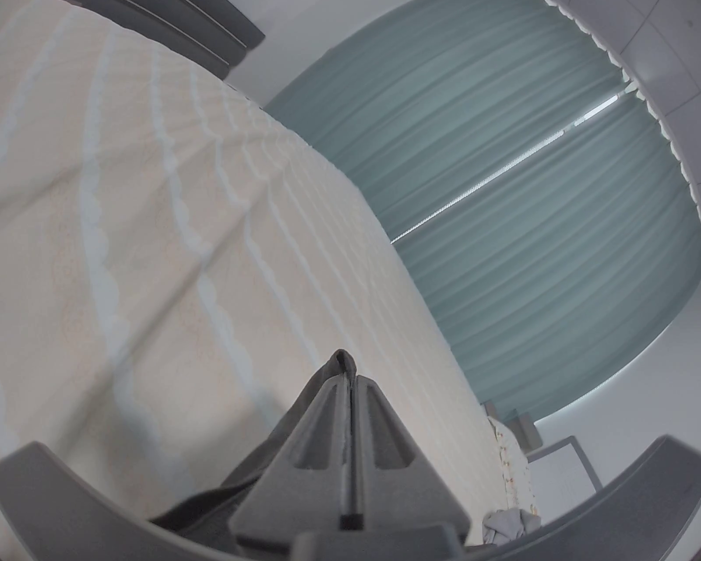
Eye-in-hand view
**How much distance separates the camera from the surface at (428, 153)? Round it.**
4 ft

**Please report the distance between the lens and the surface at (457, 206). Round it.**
4 ft

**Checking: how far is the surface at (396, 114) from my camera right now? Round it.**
4 ft

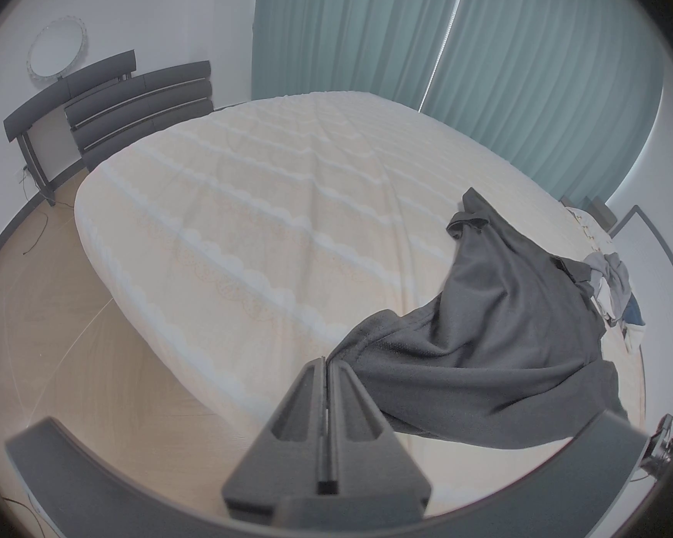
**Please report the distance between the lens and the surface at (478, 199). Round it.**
1 ft

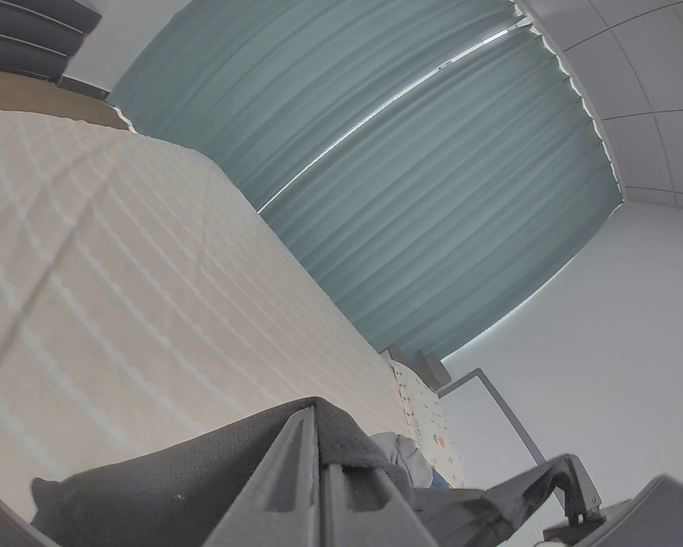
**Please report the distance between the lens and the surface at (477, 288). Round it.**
5 ft

